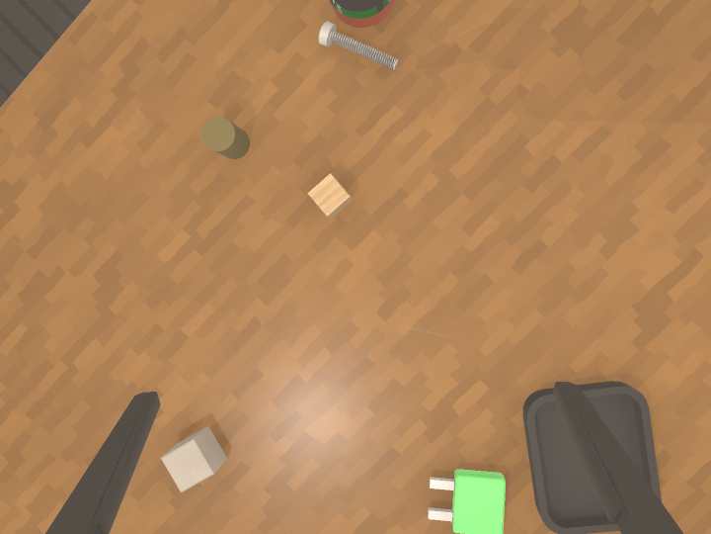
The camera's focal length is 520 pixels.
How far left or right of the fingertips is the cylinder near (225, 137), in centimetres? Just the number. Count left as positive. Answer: +8
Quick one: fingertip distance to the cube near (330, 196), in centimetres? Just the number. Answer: 23
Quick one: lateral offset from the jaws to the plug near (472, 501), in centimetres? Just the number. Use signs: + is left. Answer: -8
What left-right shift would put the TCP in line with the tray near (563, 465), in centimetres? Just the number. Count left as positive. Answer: -14
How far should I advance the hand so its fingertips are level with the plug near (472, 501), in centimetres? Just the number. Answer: 12
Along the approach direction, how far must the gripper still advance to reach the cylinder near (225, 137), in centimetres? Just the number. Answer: 25
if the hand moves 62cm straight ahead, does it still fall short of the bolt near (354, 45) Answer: No.
